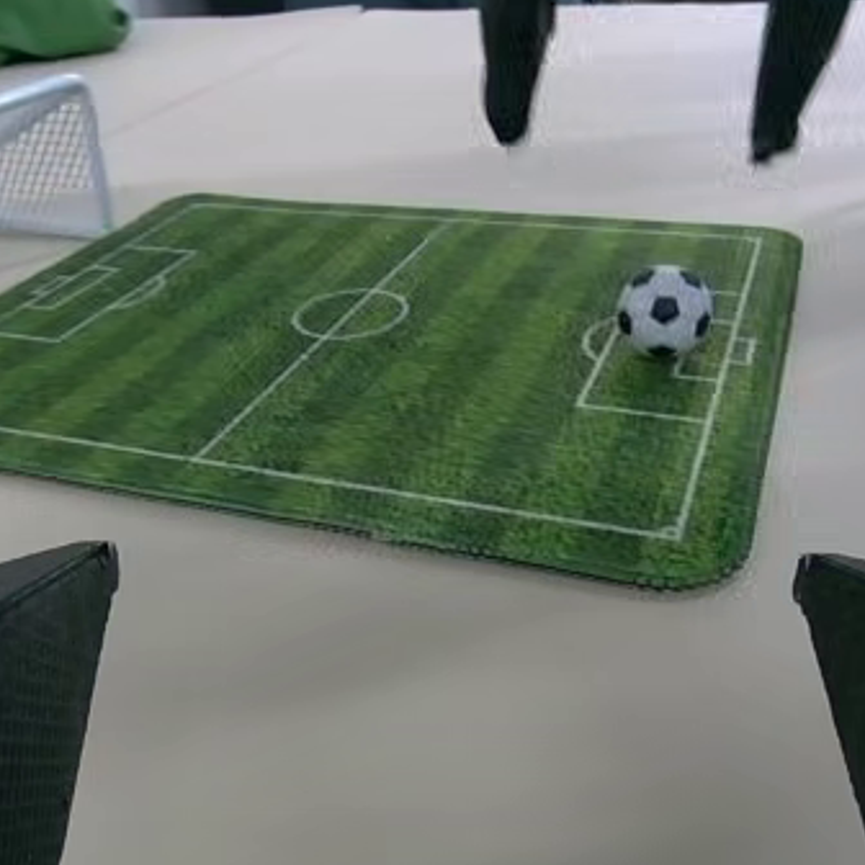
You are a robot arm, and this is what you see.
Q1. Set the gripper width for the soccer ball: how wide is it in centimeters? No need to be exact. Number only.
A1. 2

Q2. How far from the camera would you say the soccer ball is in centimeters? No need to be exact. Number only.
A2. 25

